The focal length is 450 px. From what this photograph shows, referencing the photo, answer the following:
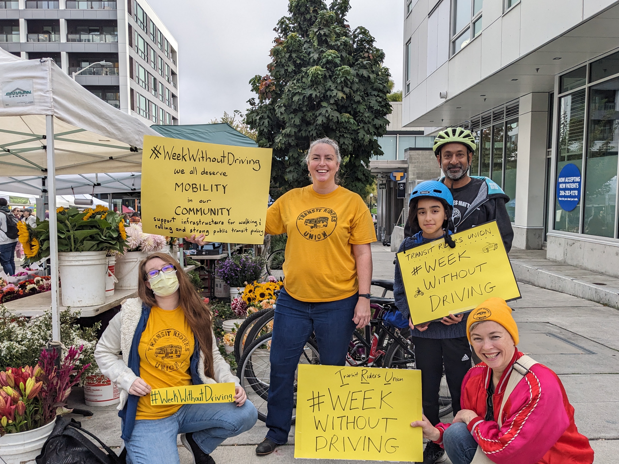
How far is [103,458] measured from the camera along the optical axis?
237cm

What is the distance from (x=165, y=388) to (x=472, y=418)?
1598mm

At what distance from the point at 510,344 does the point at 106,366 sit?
2.11 metres

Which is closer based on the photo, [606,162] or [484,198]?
[484,198]

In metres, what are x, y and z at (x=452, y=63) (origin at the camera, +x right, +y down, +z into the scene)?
(3.99, -4.71, 12.83)

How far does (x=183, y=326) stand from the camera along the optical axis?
8.68ft

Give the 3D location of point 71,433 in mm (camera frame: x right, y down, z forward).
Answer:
(-1260, 1065, 2361)

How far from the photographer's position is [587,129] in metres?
9.05

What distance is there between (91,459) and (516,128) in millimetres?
13074

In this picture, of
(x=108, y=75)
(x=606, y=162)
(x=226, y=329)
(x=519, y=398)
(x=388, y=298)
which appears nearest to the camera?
(x=519, y=398)

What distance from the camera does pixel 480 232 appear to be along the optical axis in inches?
99.7

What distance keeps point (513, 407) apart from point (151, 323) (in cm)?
191

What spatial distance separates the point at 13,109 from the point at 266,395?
8.80ft

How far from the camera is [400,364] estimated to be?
341 cm

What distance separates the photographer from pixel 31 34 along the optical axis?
136 ft

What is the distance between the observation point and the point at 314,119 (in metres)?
11.5

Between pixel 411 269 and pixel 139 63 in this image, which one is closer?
pixel 411 269

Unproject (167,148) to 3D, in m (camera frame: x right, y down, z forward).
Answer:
(-0.90, -0.52, 2.85)

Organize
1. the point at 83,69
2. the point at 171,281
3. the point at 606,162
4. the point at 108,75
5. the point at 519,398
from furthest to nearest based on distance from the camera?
the point at 108,75 → the point at 83,69 → the point at 606,162 → the point at 171,281 → the point at 519,398

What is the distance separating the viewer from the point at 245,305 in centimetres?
571

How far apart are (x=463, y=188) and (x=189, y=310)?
5.99 feet

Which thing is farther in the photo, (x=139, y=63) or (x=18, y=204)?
(x=139, y=63)

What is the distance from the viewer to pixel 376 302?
343cm
